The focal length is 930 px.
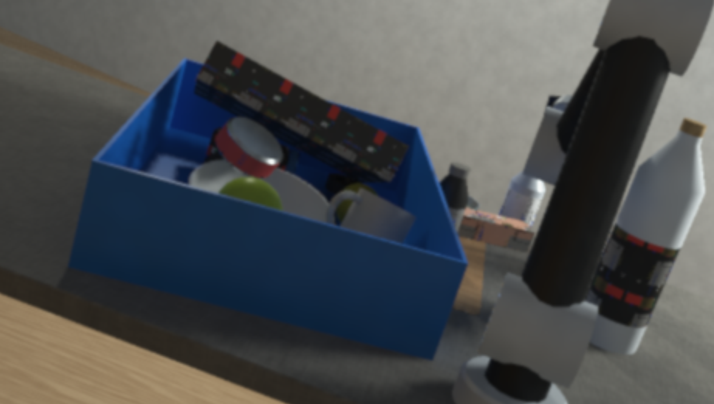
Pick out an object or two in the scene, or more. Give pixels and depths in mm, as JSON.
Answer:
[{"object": "box", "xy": [298, 116], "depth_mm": 1272}, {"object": "can", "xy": [248, 147], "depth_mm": 1164}, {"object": "bottle", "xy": [646, 240], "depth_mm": 1150}]

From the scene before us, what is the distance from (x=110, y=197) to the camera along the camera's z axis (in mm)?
947

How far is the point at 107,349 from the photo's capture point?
230.0 cm

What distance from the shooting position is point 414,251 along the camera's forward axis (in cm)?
97.4

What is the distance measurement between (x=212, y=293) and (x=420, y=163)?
0.520 meters

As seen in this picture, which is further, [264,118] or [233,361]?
[264,118]

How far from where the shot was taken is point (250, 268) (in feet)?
3.200

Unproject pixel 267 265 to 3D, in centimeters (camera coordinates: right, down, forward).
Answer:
(-9.4, 6.7, 97.5)

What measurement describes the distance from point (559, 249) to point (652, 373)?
0.371 m

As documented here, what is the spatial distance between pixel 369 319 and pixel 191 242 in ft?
0.676

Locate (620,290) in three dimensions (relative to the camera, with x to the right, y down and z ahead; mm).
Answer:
(337, 113, 1174)

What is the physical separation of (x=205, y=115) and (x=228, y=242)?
1.982ft

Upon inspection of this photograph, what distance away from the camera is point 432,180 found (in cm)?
127.7

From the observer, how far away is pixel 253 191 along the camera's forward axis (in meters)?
1.010

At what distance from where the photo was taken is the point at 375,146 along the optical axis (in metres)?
1.293

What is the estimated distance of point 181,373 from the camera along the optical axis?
229.3cm

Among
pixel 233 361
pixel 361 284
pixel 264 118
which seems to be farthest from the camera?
pixel 264 118

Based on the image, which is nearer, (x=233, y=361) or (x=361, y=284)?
(x=233, y=361)
